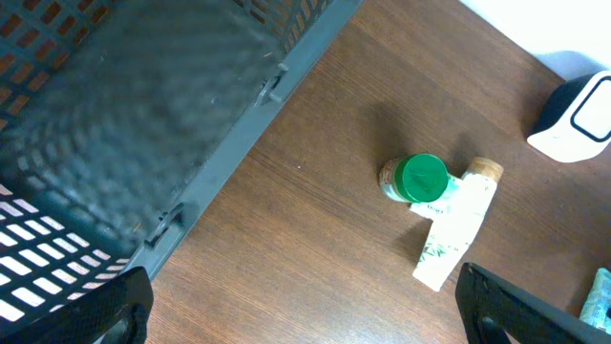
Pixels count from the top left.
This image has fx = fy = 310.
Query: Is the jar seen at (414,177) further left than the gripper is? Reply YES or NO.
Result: NO
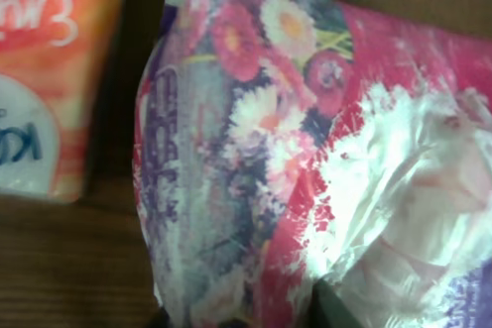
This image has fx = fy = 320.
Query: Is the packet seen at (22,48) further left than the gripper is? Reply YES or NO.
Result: YES
